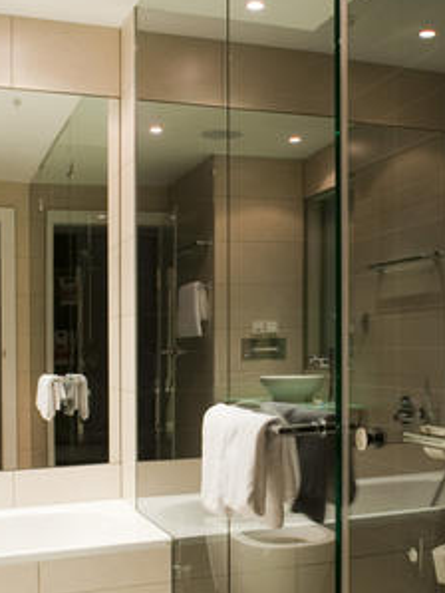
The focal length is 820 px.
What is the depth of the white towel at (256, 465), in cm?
223.4
